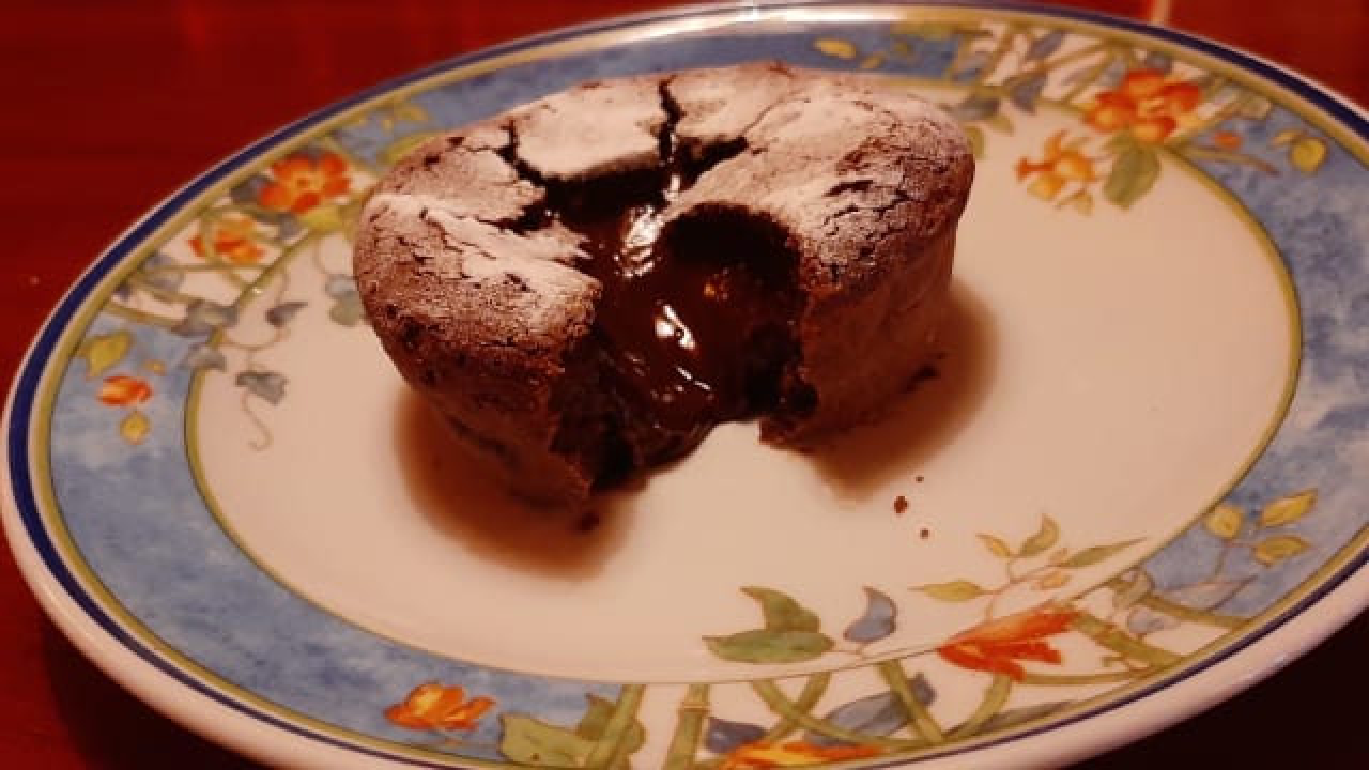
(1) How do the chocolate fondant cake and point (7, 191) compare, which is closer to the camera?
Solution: the chocolate fondant cake
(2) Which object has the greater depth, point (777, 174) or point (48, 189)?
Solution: point (48, 189)
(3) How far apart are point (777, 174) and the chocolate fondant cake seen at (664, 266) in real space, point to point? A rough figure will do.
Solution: roughly 0.02 m
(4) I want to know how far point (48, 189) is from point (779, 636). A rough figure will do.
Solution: roughly 0.18 m
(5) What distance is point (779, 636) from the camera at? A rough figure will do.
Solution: roughly 0.25 m
